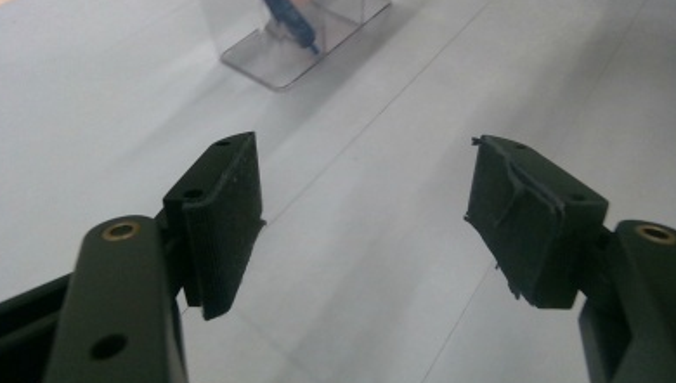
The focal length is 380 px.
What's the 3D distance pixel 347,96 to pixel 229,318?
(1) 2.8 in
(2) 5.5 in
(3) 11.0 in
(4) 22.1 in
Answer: 2
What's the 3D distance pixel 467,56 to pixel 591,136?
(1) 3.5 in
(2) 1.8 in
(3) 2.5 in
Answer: 1
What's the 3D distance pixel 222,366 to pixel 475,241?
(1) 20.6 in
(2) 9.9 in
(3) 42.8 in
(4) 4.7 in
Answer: 4
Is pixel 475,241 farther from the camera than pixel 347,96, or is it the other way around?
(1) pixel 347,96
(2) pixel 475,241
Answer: 1
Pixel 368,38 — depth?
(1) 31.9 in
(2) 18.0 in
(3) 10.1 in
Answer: 3
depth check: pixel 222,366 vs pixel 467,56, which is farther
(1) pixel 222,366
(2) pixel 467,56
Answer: 2
